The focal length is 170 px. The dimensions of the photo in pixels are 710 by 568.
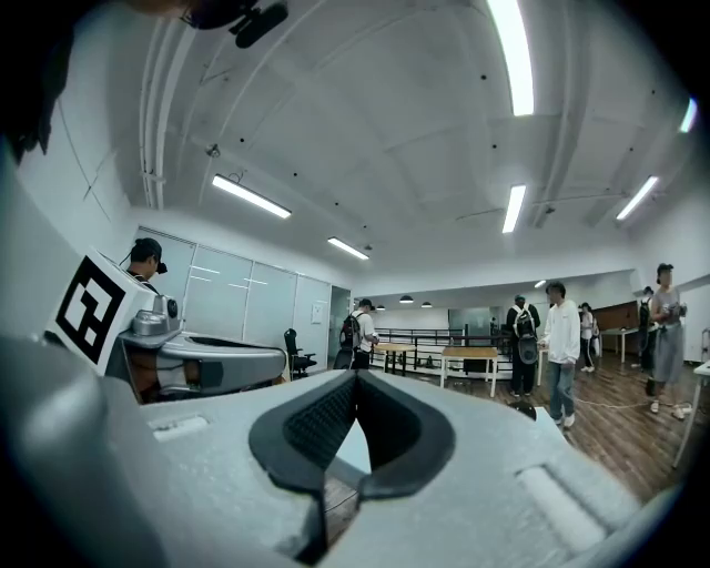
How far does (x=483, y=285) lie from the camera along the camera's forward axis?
3199 millimetres

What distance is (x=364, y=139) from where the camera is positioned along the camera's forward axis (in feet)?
6.07

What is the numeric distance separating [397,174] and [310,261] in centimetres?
262.9

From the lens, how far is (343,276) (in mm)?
4762

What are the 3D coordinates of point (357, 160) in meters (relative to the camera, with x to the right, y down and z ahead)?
(0.006, -1.895, 2.195)

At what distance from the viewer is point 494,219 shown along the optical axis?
9.515ft

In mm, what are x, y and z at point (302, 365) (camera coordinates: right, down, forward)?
(-998, 1457, 2791)

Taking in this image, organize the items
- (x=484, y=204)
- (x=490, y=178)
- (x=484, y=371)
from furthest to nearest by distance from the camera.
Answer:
(x=484, y=371)
(x=484, y=204)
(x=490, y=178)

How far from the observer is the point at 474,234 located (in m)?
3.47

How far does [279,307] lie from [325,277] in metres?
1.46

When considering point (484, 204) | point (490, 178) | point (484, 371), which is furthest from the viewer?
point (484, 371)

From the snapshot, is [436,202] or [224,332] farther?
[436,202]

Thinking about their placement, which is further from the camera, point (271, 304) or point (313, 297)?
point (313, 297)

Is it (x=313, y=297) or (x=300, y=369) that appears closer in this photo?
(x=300, y=369)

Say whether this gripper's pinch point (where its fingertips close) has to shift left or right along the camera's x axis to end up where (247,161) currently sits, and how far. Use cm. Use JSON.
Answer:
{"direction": "left", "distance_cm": 173.1}

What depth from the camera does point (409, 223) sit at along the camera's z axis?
3.64 metres

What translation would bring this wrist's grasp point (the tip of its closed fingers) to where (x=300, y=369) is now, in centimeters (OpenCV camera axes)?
(-106.2, 153.0, 274.1)

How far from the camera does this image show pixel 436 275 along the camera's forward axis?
386.8 cm

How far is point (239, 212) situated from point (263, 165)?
1.01m

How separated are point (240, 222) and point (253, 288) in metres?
1.28

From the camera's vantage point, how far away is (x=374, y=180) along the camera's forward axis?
2557mm

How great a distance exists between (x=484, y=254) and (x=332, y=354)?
14.871ft

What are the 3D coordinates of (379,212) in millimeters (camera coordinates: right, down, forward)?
(480, -1550, 3378)

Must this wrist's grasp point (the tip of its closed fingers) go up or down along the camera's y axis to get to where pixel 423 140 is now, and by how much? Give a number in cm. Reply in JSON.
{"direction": "up", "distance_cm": 199.8}

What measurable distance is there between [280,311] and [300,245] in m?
1.55

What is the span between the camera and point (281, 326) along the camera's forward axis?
122.98 inches

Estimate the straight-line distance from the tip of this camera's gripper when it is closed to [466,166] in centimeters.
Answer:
312.3
